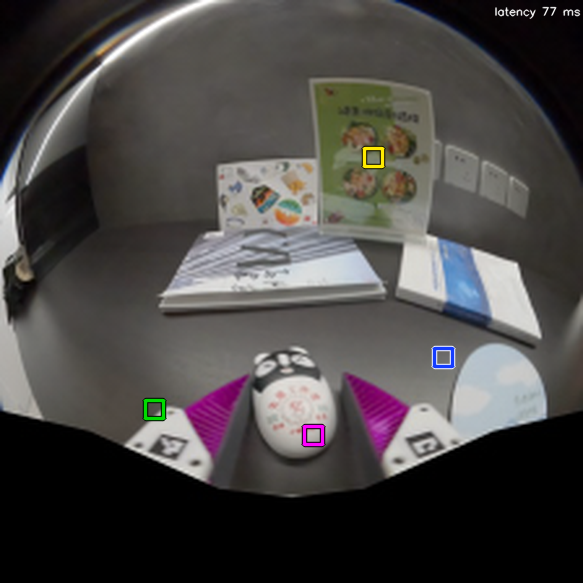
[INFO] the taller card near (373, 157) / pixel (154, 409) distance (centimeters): 46.4
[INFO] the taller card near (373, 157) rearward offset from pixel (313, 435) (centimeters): 21.1
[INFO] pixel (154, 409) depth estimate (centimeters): 16.5
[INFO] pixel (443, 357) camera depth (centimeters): 20.7
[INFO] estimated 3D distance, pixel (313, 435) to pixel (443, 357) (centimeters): 18.5
